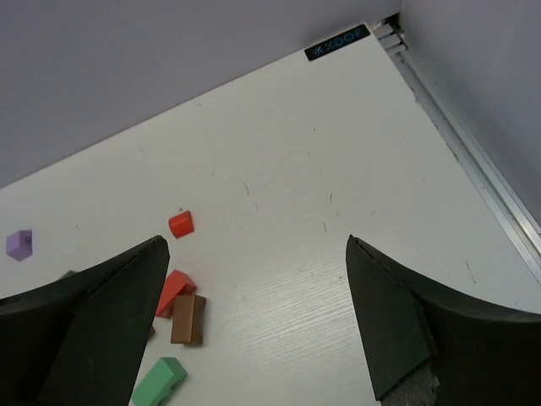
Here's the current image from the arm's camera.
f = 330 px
Is the green block seen at (167,374) farther from the gripper's fingertips than 48 centimeters, taking the shortest straight path? Answer in JSON. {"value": false}
Moving right, would the brown bar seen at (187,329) be retreating from the gripper? Answer in JSON. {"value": false}
fingertips past the brown bar after moving the gripper 10 centimeters forward? Answer in JSON. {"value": true}
